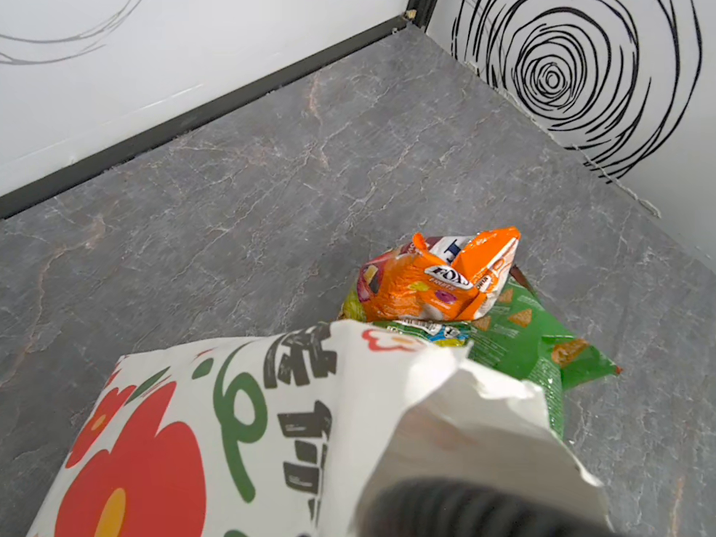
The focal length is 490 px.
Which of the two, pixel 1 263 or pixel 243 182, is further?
pixel 243 182

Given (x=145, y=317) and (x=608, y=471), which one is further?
(x=608, y=471)

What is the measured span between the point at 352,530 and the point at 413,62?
639mm

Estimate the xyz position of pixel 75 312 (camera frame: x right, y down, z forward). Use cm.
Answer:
(-23.0, 3.3, 37.9)

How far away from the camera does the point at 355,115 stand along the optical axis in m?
0.570

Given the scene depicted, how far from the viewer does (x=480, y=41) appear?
70.9cm

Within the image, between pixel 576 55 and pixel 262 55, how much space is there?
0.386 m

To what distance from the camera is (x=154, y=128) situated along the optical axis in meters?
0.514

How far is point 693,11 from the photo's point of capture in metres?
0.532

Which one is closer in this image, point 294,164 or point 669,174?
point 294,164

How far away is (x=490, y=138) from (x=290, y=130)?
24.4 cm

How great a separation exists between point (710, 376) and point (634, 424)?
11.2 centimetres

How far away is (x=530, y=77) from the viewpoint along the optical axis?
0.684 m

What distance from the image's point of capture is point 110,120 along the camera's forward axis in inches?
18.64

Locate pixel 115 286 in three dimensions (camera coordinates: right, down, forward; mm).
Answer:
(-206, 15, 397)

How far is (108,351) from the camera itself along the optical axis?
0.370 metres

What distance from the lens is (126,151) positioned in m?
0.482
